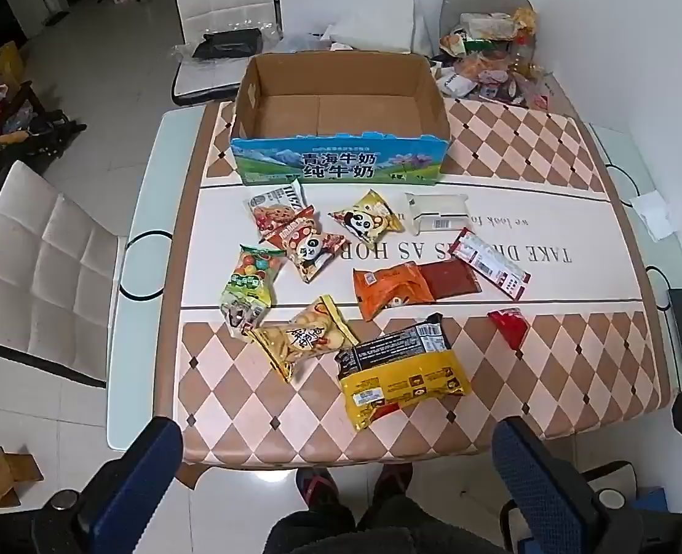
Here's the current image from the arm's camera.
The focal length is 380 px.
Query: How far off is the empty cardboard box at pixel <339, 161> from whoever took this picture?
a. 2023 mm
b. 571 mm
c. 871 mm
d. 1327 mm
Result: b.
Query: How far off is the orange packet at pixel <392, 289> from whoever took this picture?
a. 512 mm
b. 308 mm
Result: a.
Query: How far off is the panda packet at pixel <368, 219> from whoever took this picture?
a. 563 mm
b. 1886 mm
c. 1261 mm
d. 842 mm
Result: a.
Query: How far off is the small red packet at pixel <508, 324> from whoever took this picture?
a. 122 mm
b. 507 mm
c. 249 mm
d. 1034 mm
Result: b.
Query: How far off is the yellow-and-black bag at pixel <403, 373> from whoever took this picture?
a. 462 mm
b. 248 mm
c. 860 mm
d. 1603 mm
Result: a.
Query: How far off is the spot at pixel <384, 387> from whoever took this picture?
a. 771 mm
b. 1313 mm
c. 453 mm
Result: c.
